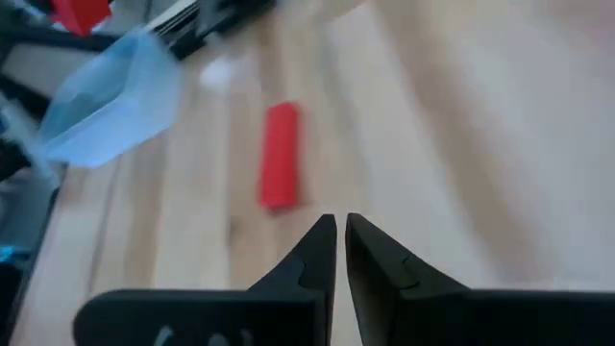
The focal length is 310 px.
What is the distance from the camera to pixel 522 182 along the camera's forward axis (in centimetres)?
17.7

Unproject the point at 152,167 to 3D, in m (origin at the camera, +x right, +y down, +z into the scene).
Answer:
(-0.194, -0.009, 0.383)

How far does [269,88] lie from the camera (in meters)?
0.333

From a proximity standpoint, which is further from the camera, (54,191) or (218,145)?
(54,191)

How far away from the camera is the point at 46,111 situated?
1.569ft

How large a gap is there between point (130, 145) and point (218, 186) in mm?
187

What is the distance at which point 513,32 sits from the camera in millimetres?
220

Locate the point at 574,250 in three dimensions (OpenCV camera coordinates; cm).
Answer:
(13.1, 3.7, 15.2)

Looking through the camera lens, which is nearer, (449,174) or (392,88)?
(449,174)

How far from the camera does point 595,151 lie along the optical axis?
0.166m

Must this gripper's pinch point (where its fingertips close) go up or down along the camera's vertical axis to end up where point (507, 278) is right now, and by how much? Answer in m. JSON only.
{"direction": "down", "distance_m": 0.035}

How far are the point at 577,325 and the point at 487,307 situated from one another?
0.011 m

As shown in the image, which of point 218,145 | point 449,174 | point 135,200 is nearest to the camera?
point 449,174

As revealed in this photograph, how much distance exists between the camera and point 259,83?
347 mm

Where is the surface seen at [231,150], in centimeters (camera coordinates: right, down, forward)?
(-8.1, -2.5, 32.0)

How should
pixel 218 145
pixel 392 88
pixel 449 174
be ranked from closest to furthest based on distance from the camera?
1. pixel 449 174
2. pixel 392 88
3. pixel 218 145

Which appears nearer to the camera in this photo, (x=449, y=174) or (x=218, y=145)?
(x=449, y=174)

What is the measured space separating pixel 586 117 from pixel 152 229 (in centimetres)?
37.1

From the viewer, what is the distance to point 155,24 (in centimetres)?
49.6

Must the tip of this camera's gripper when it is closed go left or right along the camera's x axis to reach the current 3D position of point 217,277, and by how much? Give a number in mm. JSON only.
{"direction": "left", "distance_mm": 87}

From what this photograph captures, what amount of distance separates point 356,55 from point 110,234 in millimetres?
344

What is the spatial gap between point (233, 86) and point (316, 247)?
1.084 ft

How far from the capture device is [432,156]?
210mm

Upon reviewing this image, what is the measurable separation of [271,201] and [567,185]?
0.618ft

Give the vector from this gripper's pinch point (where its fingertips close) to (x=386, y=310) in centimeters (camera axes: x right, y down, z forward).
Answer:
(0.5, 0.9, -4.7)

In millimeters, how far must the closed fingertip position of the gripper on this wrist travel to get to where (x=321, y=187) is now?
136

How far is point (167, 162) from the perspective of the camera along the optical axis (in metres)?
0.370
